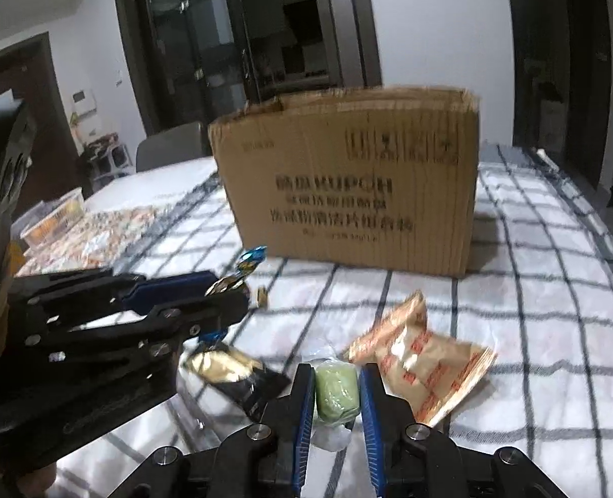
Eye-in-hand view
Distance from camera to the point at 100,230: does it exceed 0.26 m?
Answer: Yes
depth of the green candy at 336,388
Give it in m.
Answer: 0.113
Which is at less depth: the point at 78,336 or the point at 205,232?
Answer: point at 78,336
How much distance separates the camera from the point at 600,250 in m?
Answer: 0.239
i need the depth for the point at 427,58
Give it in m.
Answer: 1.101
